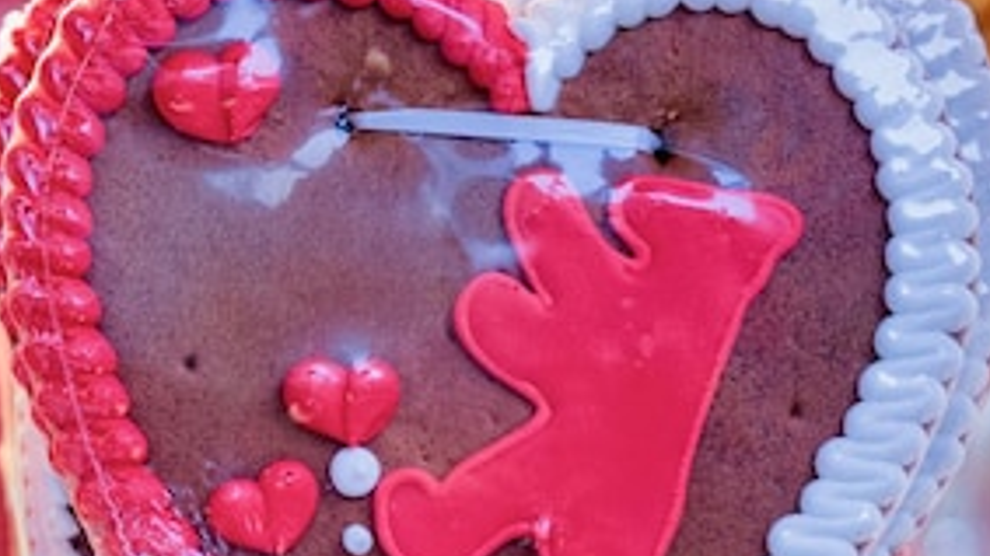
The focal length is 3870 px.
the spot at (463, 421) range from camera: 0.65 meters
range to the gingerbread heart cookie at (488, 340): 0.65 meters
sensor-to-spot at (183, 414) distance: 0.64 meters
